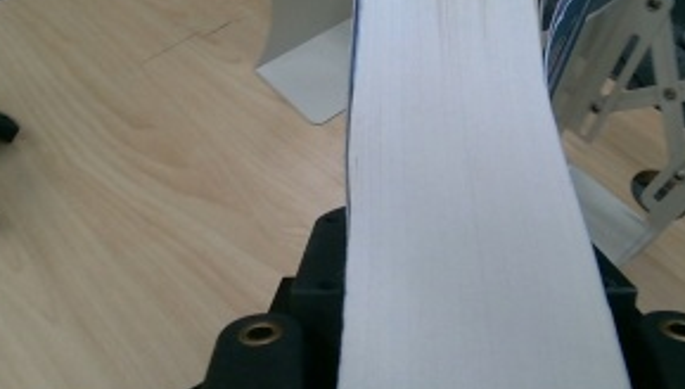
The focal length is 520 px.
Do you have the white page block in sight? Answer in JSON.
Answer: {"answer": true}
